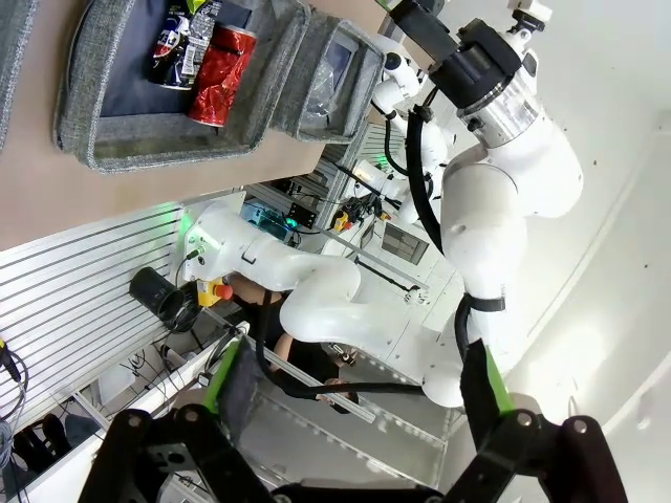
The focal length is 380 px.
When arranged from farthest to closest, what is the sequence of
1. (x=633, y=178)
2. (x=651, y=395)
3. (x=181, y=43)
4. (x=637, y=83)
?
1. (x=633, y=178)
2. (x=637, y=83)
3. (x=651, y=395)
4. (x=181, y=43)

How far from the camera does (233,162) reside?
2.027 ft

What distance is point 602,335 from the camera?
2.342 m

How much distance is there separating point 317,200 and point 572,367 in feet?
7.673

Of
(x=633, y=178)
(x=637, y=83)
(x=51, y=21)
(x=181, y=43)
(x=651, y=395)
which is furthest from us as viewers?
(x=633, y=178)

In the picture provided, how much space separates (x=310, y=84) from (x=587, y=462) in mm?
588

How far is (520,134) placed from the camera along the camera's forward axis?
0.355 m

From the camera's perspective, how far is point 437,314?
3557 mm

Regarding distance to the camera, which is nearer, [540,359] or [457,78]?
[457,78]

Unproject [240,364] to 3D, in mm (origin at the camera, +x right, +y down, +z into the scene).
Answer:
(-34, 37, 124)

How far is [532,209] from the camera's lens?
42.2 cm

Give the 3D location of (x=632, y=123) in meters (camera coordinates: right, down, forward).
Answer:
(2.677, -1.222, 2.589)

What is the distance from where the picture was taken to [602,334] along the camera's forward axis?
2349 millimetres

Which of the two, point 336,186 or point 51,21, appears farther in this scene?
point 336,186

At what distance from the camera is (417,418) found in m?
3.707

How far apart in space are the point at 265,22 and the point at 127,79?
0.215m

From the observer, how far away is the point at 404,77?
4.089 ft

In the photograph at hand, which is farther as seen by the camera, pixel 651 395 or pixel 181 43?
pixel 651 395

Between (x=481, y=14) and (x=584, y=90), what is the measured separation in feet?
3.813

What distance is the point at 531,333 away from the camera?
11.693ft

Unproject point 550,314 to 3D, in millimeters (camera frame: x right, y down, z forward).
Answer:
(2101, 581, 3374)

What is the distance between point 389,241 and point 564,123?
195.3 centimetres

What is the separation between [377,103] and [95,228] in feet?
3.516
